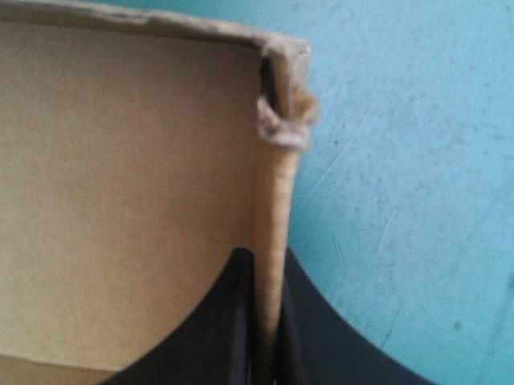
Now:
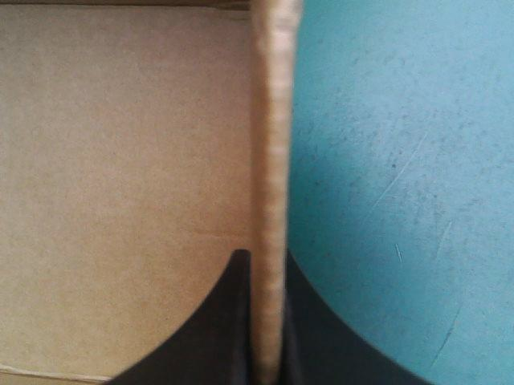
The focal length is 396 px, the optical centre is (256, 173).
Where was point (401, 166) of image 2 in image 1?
[344, 143]
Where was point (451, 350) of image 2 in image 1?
[390, 353]
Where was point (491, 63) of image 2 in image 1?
[448, 24]
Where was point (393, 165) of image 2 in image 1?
[335, 142]
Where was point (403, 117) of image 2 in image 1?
[348, 83]
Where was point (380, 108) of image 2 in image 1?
[322, 70]
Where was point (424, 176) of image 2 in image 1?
[369, 155]
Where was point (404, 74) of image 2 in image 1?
[351, 28]
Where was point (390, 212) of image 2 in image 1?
[330, 199]
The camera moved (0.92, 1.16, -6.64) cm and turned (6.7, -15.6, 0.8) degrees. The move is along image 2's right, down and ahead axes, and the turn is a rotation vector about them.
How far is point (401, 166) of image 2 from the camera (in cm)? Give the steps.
Same point in image 1: (344, 143)
Lens distortion: small
With the camera's turn undone = (344, 143) rotated by (-6.7, 15.6, -0.8) degrees = (467, 187)
Shift in x = 467 - 401 = 66 px
Pixels from centre = 467 - 256 = 211 px
Depth = (focal length × move right - pixels from centre × move ahead) / shift = (396 × 0.92 - 211 × (-6.64)) / 66 = (364.32 - (-1401.04)) / 66 = 1765.36 / 66 = 26.7 cm
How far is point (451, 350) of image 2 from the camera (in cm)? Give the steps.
Same point in image 1: (390, 353)
Lens distortion: small
With the camera's turn undone = (390, 353) rotated by (-6.7, 15.6, -0.8) degrees = (545, 443)
Shift in x = 545 - 451 = 94 px
Pixels from centre = 545 - 256 = 289 px
Depth = (focal length × move right - pixels from centre × move ahead) / shift = (396 × 0.92 - 289 × (-6.64)) / 94 = (364.32 - (-1918.96)) / 94 = 2283.28 / 94 = 24.3 cm
